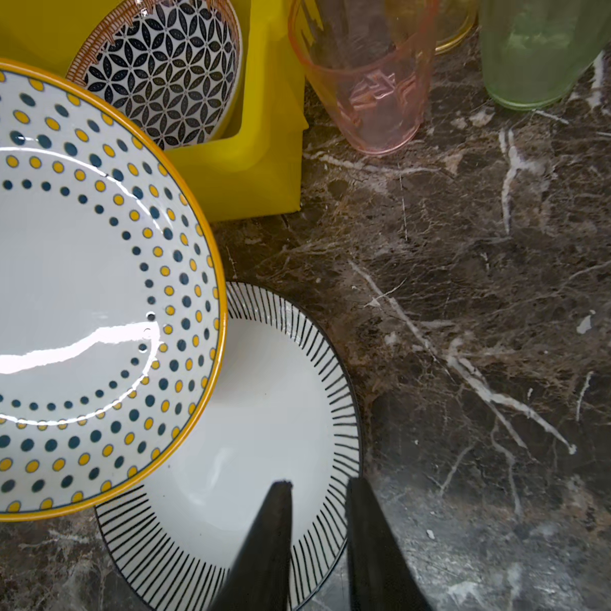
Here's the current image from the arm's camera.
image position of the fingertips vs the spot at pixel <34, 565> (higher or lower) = Higher.
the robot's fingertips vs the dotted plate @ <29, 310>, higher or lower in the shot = Lower.
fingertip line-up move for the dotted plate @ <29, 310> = Left: 16 centimetres, then up: 0 centimetres.
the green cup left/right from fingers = Right: 12 centimetres.
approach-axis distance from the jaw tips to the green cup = 15 centimetres.
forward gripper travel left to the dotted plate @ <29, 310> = 10 centimetres.
